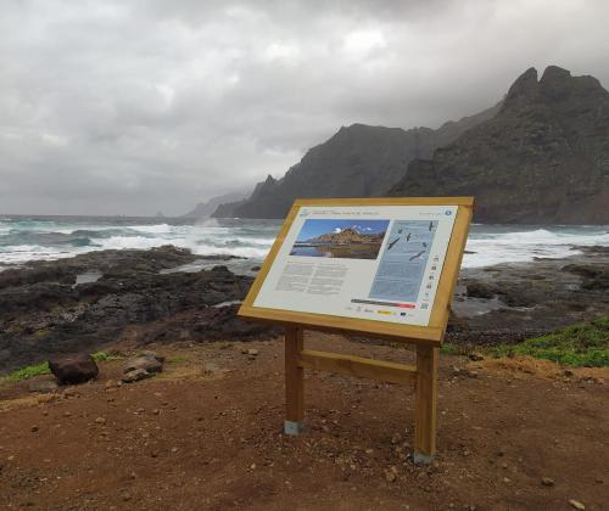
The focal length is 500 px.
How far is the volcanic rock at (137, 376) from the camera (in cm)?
636.7
